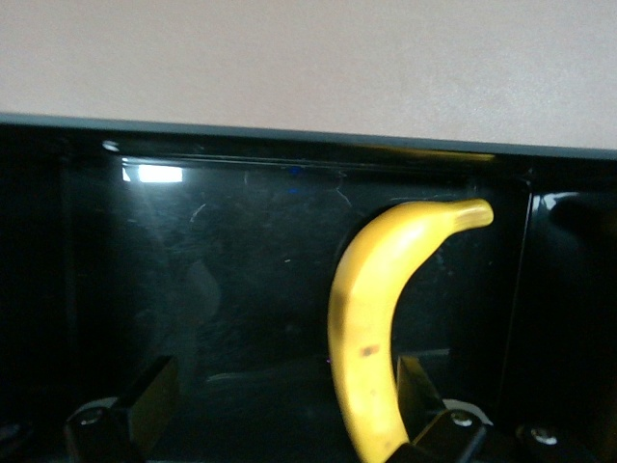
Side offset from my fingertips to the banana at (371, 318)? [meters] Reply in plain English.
The lateral offset of the banana at (371, 318) from the gripper fingertips is 0.044 m to the right.

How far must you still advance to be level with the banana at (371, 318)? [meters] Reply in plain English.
The gripper's remaining advance to be level with the banana at (371, 318) is 0.047 m.

